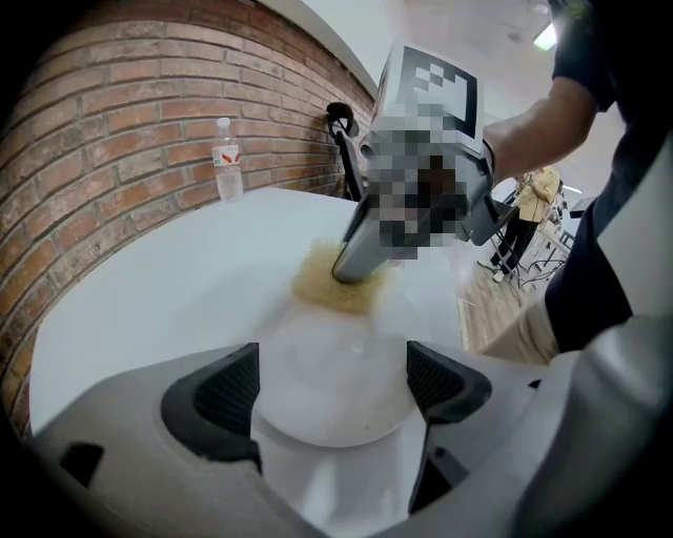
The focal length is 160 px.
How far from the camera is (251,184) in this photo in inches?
19.10

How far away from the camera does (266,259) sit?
198 mm

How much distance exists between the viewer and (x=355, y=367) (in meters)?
0.104

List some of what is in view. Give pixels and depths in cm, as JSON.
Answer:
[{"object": "thin yellow sponge", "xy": [321, 284], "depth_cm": 14.9}]

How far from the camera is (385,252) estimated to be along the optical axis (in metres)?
0.128

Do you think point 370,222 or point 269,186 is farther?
point 269,186

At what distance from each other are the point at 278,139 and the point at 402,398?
758mm

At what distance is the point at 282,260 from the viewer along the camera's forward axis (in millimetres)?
199

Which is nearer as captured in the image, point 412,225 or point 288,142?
point 412,225

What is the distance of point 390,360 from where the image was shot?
10.9 cm

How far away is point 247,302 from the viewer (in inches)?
5.60

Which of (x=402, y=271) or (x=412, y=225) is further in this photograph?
(x=402, y=271)

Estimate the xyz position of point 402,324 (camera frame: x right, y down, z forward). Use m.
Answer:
(0.061, 0.052, 0.137)

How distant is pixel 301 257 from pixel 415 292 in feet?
0.483

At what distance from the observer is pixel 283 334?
4.74 inches

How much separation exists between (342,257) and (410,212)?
69 mm

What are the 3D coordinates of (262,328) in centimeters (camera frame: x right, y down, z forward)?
(-6.2, 5.1, 12.3)

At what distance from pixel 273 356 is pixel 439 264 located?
0.247m
